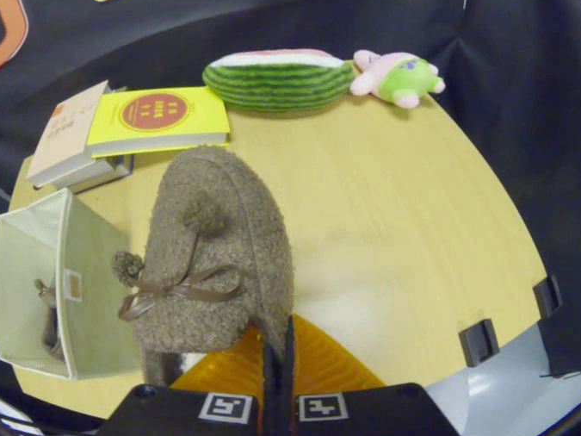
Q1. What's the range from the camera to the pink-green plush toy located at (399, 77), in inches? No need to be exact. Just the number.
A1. 18

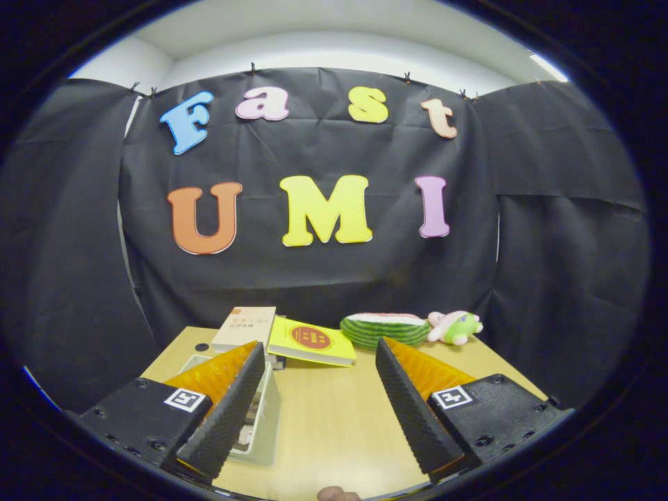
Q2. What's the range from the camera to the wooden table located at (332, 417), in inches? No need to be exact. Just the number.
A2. 15

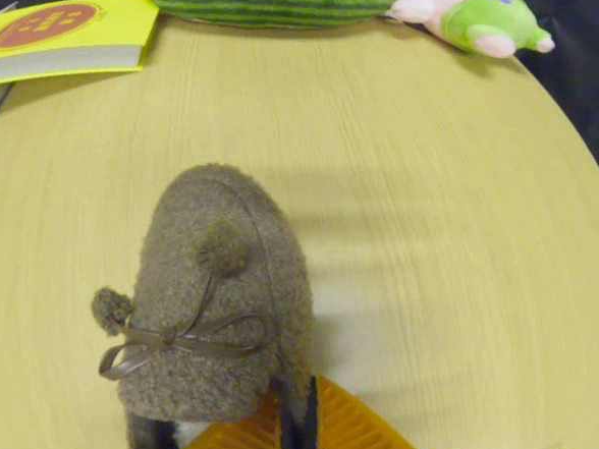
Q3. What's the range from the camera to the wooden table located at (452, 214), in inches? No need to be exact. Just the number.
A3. 9

